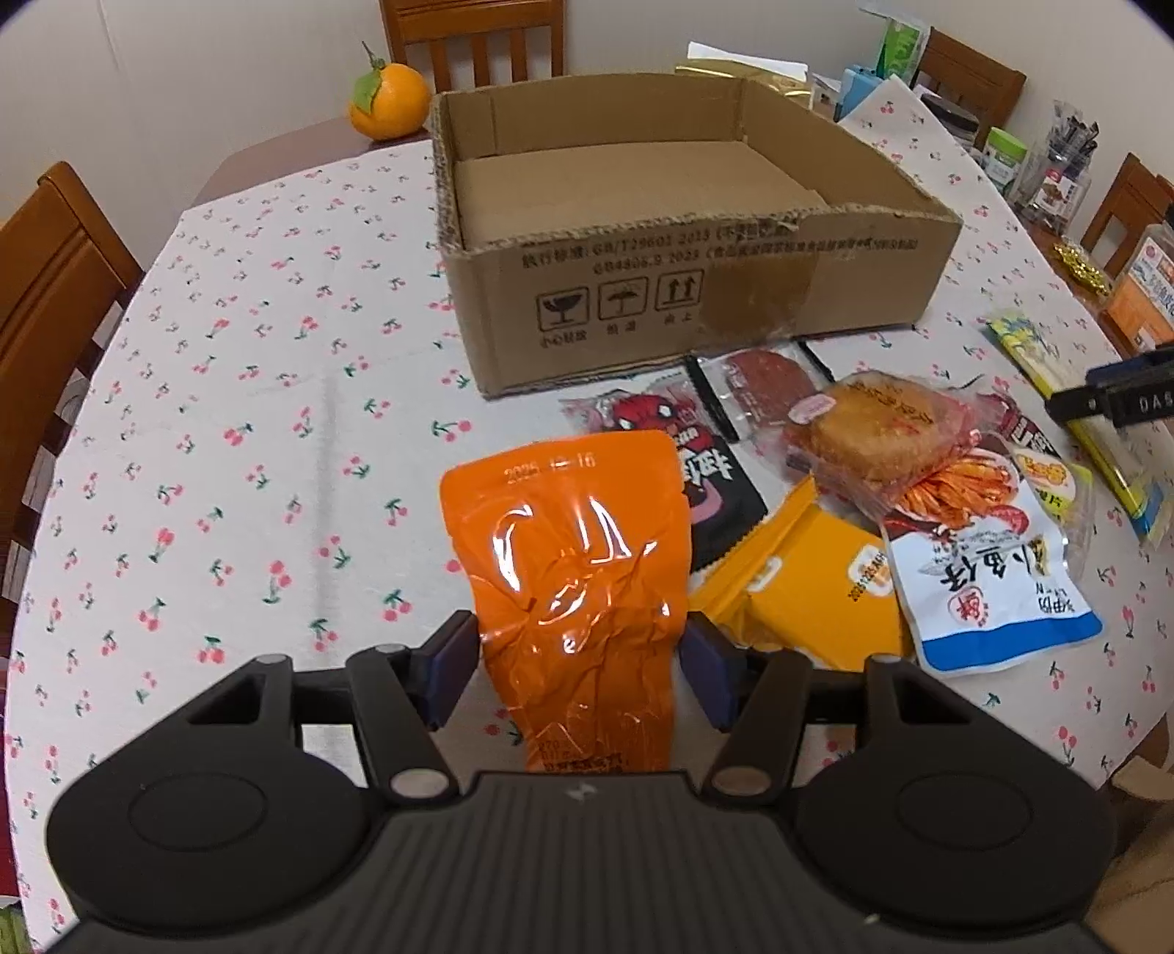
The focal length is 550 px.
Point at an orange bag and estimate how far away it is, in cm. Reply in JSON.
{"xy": [569, 534], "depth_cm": 13.7}
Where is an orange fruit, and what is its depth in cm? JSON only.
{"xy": [393, 97], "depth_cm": 37.9}
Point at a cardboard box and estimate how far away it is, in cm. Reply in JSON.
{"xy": [768, 223], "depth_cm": 18.9}
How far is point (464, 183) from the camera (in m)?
0.327
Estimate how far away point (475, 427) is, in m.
0.231
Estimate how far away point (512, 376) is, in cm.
22.7
